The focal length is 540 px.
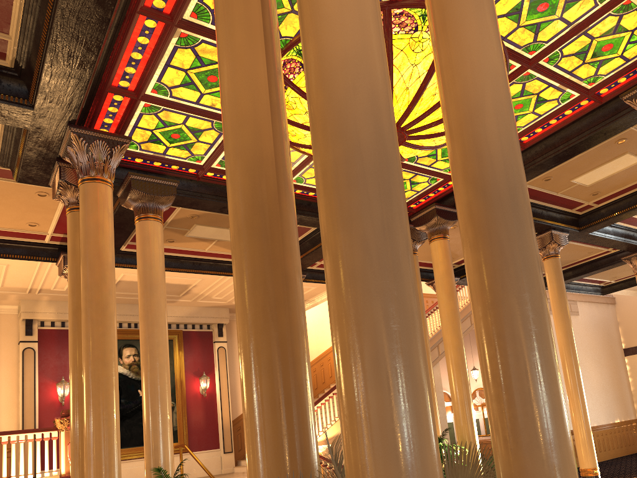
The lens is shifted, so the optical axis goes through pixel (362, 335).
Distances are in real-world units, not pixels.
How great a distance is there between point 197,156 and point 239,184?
209 inches

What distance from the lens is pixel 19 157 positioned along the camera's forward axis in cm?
654

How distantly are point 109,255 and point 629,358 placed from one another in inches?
879

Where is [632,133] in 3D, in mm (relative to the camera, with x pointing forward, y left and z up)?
(8396, -4167, 3133)

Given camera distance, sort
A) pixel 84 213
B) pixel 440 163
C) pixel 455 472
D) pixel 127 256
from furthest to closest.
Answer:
pixel 127 256
pixel 440 163
pixel 84 213
pixel 455 472

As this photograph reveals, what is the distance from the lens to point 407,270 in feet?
6.53

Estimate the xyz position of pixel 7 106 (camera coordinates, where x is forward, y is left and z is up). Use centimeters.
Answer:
(554, 366, 235)

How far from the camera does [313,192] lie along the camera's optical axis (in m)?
8.85

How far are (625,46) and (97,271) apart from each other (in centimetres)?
650

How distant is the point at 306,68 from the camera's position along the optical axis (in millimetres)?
2197

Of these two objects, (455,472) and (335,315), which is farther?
(455,472)

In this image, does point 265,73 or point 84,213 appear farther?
point 84,213

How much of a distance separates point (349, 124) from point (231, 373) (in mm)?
15055

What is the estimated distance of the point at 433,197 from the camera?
979 centimetres

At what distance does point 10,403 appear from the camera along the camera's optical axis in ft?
42.5

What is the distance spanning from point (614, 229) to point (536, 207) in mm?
3090

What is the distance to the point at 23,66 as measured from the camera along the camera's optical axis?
537cm

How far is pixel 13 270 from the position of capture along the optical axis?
36.4 ft

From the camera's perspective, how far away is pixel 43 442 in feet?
42.6

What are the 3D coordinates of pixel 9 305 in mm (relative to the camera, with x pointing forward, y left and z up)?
(13271, 8650, 739)

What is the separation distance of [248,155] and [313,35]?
75 cm

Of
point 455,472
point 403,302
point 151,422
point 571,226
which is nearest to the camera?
point 403,302
